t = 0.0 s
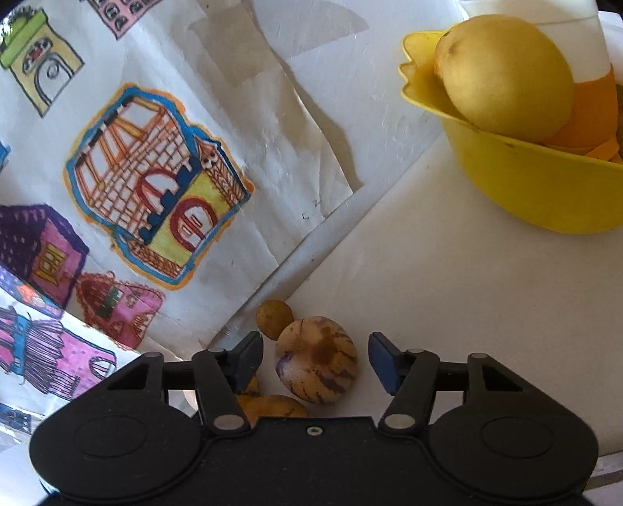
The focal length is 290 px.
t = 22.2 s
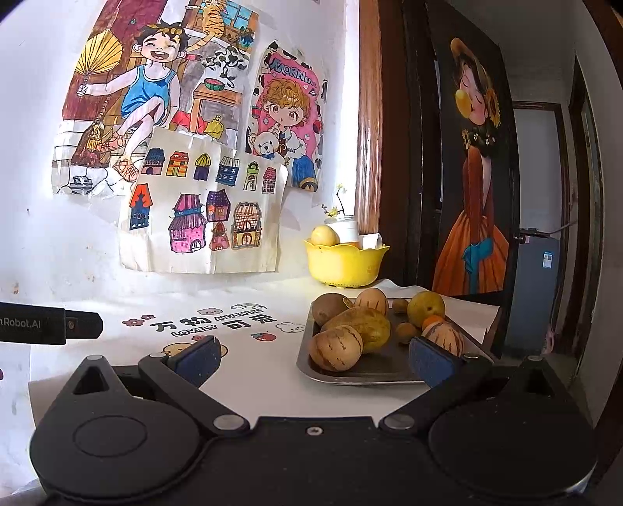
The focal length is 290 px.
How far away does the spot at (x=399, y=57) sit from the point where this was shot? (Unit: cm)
79.6
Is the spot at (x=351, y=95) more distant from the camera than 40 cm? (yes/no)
yes
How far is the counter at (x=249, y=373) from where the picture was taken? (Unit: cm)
25.0
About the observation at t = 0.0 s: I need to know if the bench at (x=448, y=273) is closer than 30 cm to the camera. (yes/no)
yes
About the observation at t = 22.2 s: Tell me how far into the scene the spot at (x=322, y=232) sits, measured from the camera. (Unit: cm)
63.3
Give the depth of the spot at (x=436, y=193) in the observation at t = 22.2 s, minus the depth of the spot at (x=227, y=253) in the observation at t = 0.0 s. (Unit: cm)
76.2
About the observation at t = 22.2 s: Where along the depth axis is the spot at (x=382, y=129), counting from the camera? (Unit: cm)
74.5
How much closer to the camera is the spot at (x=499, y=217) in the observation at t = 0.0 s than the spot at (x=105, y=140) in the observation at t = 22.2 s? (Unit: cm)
17.3
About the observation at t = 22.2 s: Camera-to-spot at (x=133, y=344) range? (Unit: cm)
27.2
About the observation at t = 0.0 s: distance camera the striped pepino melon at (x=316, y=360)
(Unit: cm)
15.5
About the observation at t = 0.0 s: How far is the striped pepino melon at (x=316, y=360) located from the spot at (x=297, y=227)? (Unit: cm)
11.2
